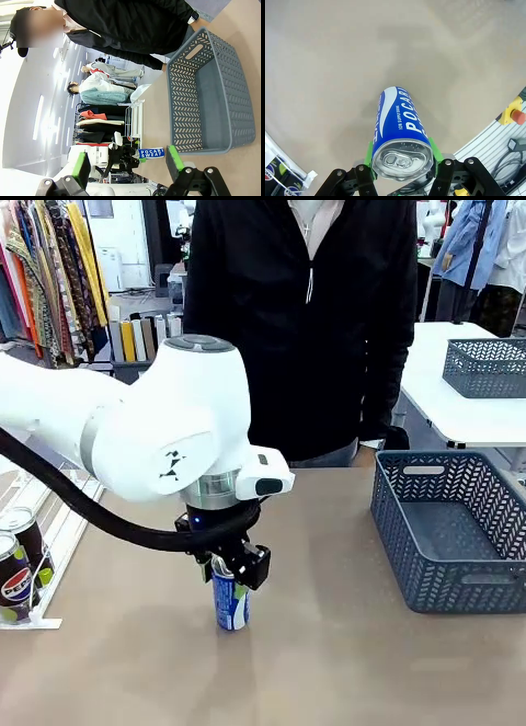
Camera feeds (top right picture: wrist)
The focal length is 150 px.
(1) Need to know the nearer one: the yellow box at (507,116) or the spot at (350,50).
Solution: The spot at (350,50).
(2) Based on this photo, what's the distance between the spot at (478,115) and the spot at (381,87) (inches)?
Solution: 7.5 in.
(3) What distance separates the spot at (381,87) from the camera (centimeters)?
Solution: 23.3 cm.
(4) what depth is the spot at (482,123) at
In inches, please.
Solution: 10.3 in.
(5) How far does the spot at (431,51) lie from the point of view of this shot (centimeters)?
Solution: 21.6 cm.
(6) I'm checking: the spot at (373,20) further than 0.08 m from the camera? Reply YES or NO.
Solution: YES.
